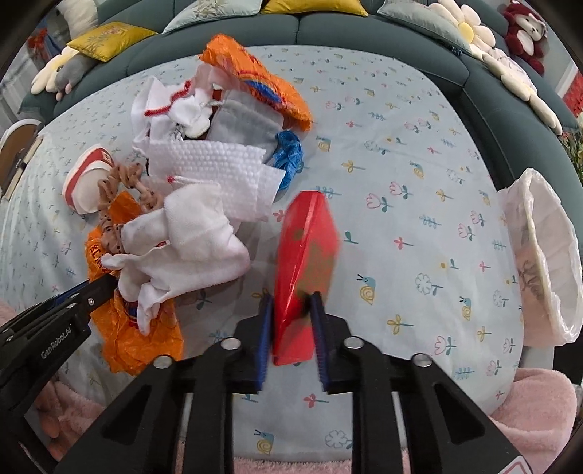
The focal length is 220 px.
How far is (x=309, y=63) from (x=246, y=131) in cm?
22.7

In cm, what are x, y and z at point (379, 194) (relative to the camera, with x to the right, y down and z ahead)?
(7.5, -4.4, 18.3)

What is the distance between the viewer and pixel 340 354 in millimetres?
74

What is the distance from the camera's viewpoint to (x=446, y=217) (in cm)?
17.6

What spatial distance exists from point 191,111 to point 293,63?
0.255 meters

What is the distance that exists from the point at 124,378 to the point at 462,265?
0.307m

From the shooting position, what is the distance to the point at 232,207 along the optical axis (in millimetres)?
134

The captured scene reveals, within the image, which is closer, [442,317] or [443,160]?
[442,317]

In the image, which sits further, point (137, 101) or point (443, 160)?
point (443, 160)

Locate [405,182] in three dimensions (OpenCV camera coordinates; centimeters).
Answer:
(10.6, -5.9, 18.8)

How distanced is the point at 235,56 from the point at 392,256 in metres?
0.198

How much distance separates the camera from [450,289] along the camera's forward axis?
0.502ft

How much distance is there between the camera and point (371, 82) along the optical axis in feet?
0.836

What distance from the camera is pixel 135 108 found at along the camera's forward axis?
0.462ft

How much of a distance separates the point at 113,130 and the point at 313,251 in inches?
13.93

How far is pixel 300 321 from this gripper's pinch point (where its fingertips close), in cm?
1.7

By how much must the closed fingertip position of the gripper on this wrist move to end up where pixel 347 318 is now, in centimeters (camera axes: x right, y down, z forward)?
(3.7, 1.4, 1.8)

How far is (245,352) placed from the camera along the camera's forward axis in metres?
0.076

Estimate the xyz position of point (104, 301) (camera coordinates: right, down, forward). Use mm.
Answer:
(-132, 40, 114)

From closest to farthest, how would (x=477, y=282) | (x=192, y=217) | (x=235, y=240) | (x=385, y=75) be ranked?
(x=192, y=217), (x=235, y=240), (x=477, y=282), (x=385, y=75)

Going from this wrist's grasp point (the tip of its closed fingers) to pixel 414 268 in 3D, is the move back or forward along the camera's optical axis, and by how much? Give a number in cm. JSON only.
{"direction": "forward", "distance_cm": 3.1}

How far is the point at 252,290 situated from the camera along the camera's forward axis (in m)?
0.155

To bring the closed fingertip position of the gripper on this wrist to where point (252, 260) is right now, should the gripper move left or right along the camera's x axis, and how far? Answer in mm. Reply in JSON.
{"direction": "left", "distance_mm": 30}

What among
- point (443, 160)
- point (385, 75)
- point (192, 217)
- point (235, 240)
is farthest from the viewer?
point (385, 75)

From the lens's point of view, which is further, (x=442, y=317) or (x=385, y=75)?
(x=385, y=75)

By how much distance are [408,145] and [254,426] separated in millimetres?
295

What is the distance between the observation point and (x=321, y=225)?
0.426 feet
